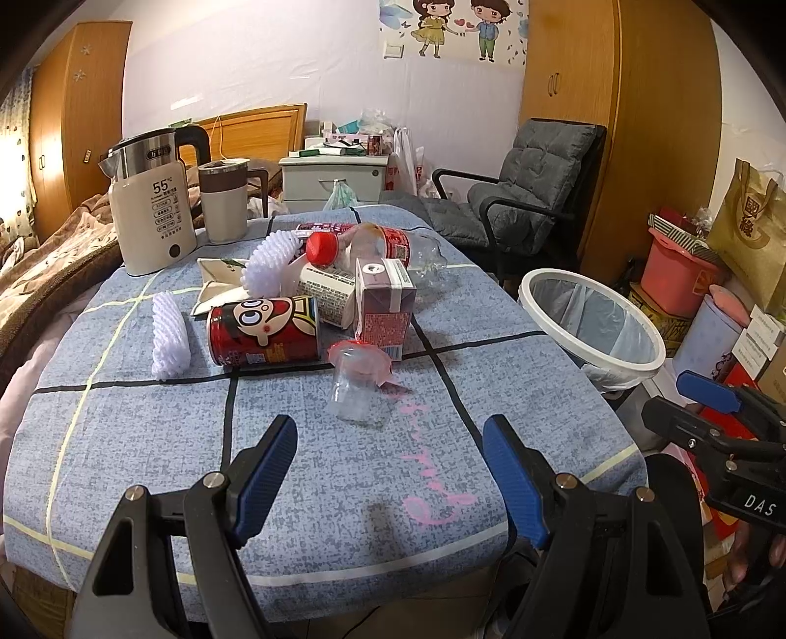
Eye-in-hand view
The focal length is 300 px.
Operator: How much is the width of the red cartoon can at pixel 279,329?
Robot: 4.8 centimetres.
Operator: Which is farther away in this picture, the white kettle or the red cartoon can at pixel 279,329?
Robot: The white kettle.
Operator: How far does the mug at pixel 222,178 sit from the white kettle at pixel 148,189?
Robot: 12.2 centimetres.
